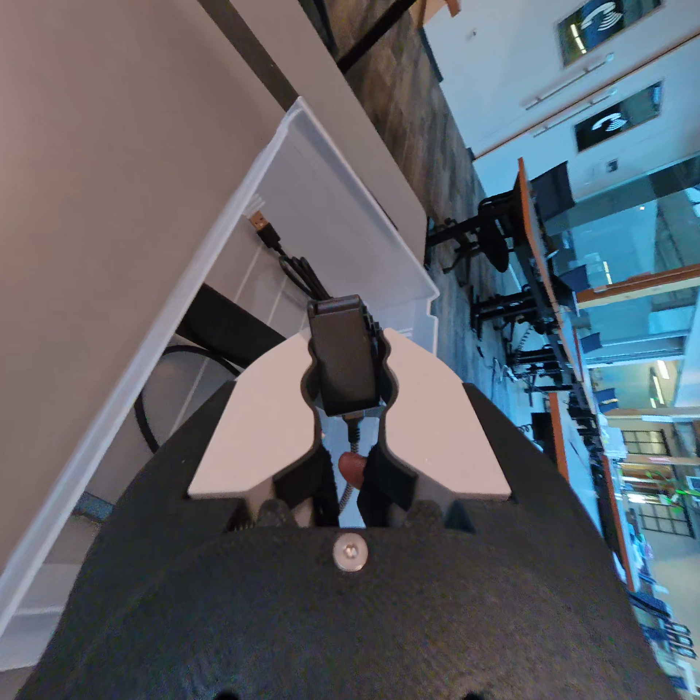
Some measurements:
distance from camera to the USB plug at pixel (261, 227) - 26.0 cm
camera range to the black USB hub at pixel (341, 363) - 11.2 cm
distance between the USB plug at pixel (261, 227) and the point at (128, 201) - 9.6 cm
